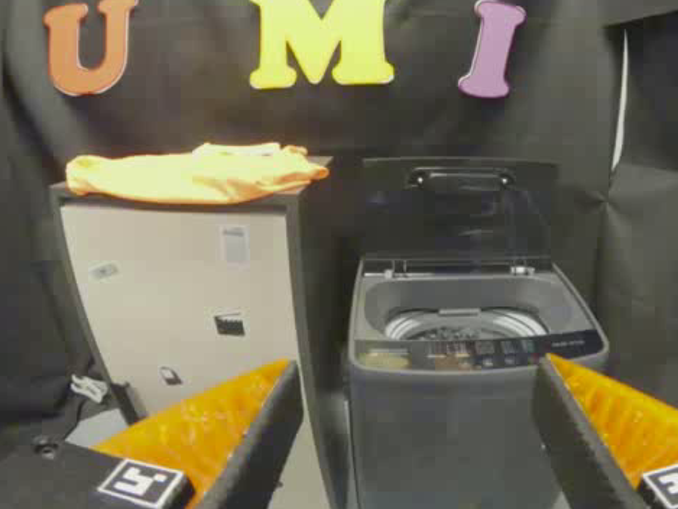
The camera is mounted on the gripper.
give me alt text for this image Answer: Robot gripper facing an open washing machine and a cabinet with orange fabric on it.
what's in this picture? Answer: An open top-loading washing machine next to a pale cabinet with an orange cloth on top, with colourful letters on a black backdrop and two orange gripper fingers in front.
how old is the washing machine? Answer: Can't tell from the photo.
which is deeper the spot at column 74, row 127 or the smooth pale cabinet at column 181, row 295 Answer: The spot at column 74, row 127
